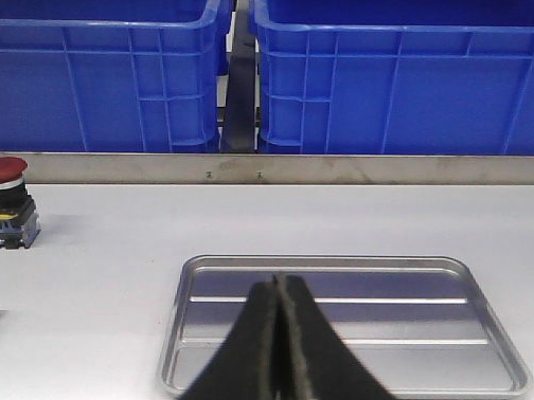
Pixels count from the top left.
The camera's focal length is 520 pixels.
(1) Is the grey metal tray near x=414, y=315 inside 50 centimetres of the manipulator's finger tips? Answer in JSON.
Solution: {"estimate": true}
